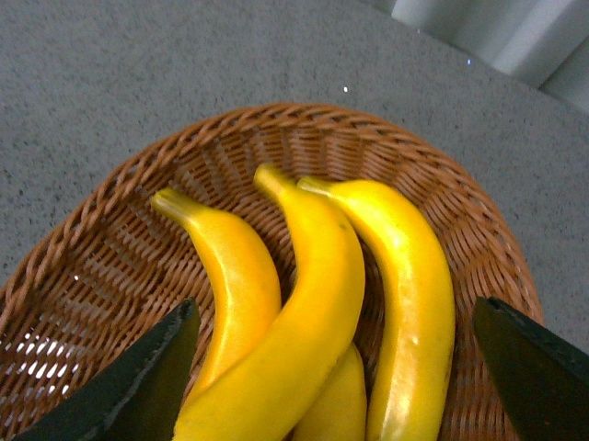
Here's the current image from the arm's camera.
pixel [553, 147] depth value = 12.7 inches
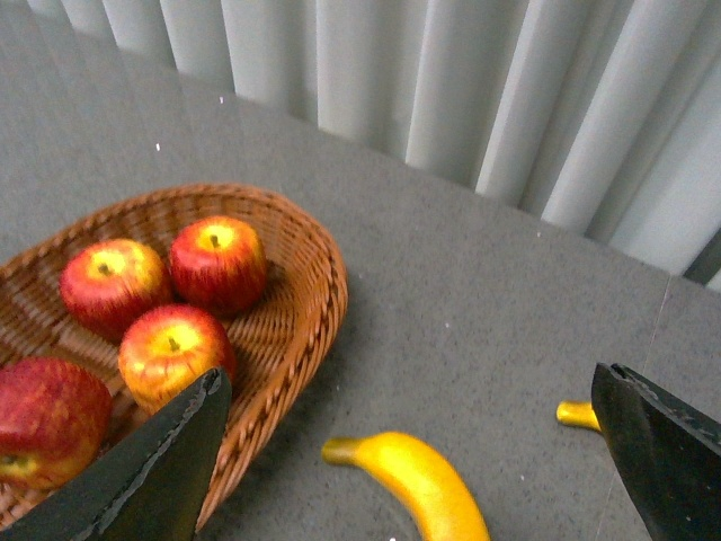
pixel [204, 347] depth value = 10.9 inches
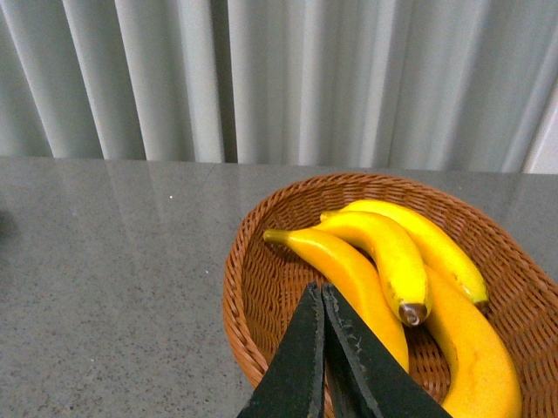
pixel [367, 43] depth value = 21.7 inches
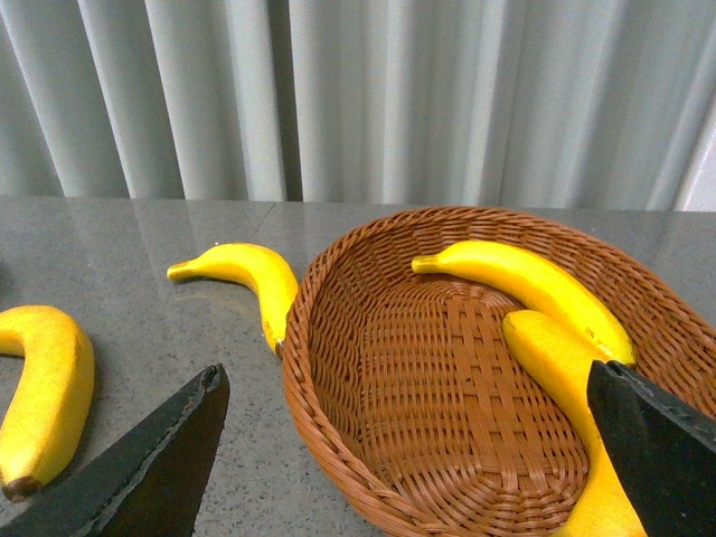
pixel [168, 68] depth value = 22.3 inches
